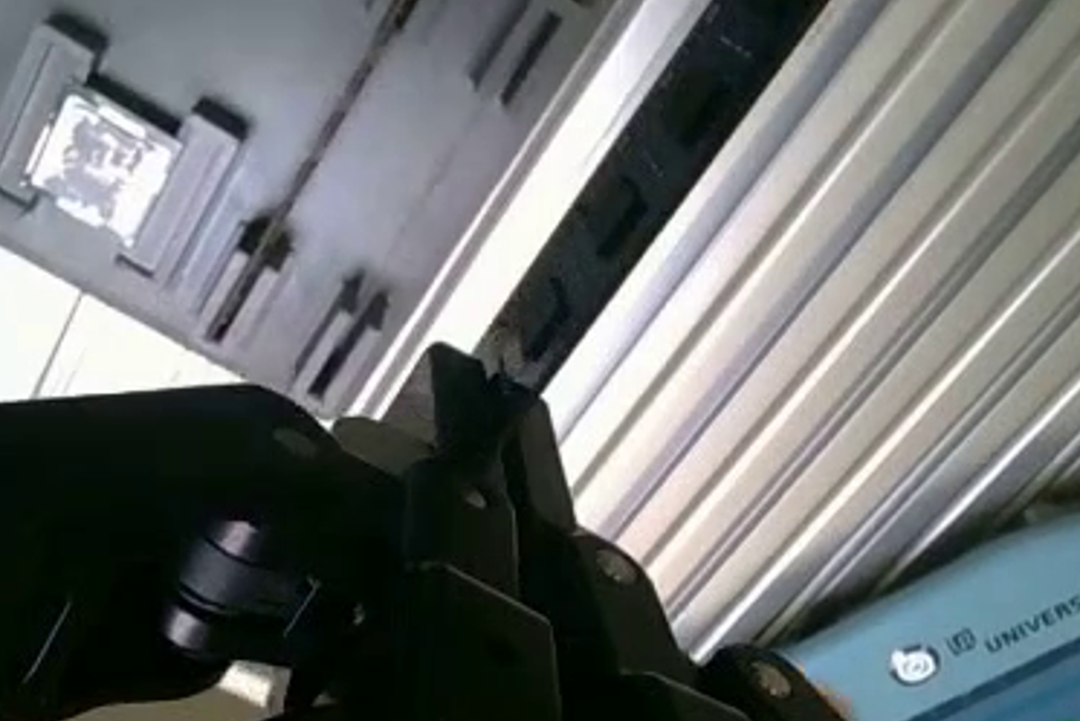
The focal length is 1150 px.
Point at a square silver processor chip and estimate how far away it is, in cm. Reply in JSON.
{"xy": [102, 160], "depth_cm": 33.7}
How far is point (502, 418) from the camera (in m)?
0.140
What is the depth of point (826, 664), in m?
0.406
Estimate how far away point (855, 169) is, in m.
0.354
